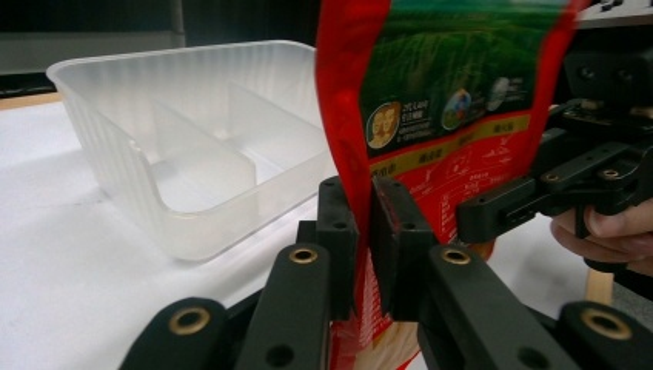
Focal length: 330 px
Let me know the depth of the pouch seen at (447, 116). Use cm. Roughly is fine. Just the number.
13
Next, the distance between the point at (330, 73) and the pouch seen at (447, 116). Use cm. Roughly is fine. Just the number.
7
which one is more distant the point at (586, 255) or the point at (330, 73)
point at (586, 255)
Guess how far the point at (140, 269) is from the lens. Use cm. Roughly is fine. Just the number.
21
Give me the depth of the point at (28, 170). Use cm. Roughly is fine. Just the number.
26
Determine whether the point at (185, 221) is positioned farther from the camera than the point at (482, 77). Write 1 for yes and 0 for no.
1
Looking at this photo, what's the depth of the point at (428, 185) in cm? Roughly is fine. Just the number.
13
